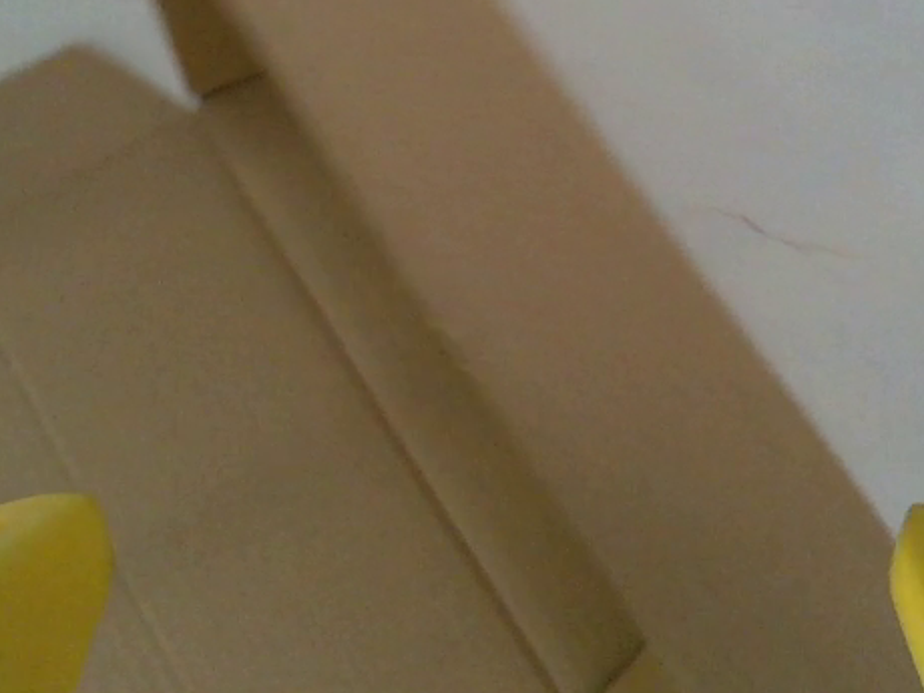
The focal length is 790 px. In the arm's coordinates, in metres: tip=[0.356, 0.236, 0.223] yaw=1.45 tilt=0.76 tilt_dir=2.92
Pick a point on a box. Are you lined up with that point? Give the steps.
Box: at (434, 448)
Spot straight below the gripper: (445, 505)
Offset right in the picture ≈ -0.005 m
Offset up in the picture ≈ 0.021 m
Picture right, in the arm's axes = (cos(yaw), sin(yaw)) = (cos(1.45), sin(1.45)) = (0.121, 0.993)
Picture up, in the arm's axes = (-sin(yaw), cos(yaw)) = (-0.993, 0.121)
Move = offset right * picture right + offset up * picture up = -0.005 * (0.121, 0.993) + 0.021 * (-0.993, 0.121) = (-0.021, -0.002) m
Goal = tip + move = (0.356, 0.236) + (-0.021, -0.002) = (0.335, 0.234) m
Distance to move = sqrt((-0.021)^2 + (-0.002)^2) = 0.021 m
Lined up (within 0.02 m)? 0.021 >= 0.02, so no
